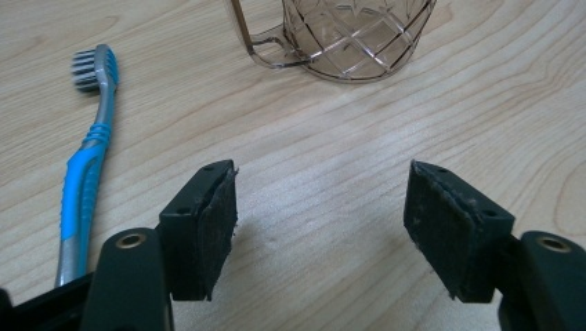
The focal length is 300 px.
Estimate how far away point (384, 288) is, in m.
0.101
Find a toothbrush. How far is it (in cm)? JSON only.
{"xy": [94, 66], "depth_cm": 14.0}
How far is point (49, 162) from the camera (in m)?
0.127
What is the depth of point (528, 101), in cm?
14.7
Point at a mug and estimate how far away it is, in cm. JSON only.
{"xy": [350, 37], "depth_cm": 12.9}
